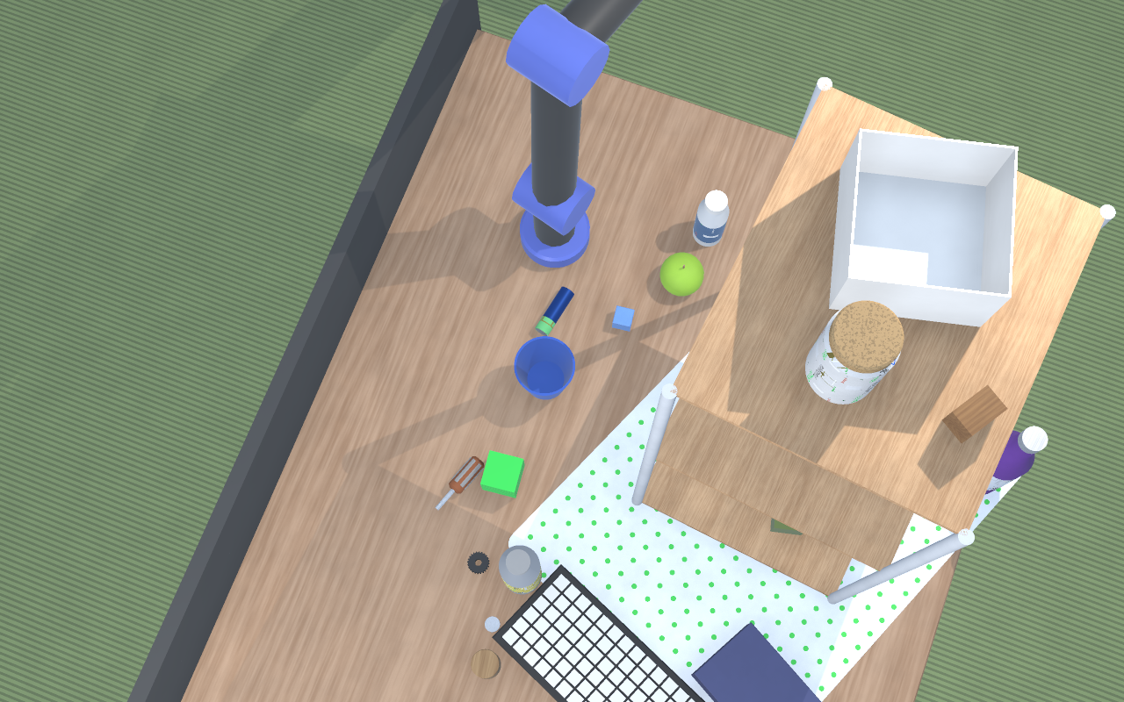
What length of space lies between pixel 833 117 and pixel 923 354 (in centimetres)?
24.1

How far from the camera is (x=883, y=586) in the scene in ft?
5.89

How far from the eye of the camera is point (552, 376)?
6.129 ft

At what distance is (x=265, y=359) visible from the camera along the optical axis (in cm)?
252.9

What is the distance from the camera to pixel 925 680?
2.37 meters

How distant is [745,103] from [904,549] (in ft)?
3.71

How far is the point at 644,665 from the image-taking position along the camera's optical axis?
1.75 meters

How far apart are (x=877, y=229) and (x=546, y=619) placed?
757mm

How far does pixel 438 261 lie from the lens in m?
1.92

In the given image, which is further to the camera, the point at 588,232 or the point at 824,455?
the point at 588,232

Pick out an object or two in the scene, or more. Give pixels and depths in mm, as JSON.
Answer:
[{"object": "cylinder", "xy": [486, 664], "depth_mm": 1729}, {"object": "battery", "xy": [554, 311], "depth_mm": 1875}]

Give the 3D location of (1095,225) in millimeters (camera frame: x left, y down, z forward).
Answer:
(-490, -116, 1260)

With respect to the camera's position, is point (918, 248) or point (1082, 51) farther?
point (1082, 51)

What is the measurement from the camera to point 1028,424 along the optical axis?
97.95 inches

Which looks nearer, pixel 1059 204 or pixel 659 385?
pixel 1059 204

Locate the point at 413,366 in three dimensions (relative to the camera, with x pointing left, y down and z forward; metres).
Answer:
(0.204, 0.021, 1.877)

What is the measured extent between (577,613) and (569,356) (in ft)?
1.10

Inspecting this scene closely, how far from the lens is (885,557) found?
4.889ft
